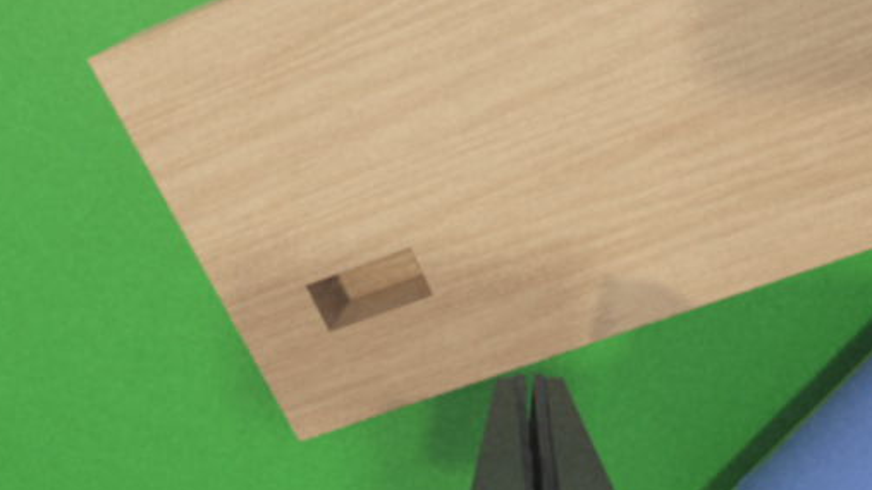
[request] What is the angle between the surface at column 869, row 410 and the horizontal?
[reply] 83 deg
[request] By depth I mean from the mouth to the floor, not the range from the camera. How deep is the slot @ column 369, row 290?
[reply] 1.1 centimeters
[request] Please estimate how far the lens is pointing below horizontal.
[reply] 65 deg
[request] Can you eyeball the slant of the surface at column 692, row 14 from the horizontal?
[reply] 0 deg
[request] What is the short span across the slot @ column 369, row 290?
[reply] 1.0 centimeters
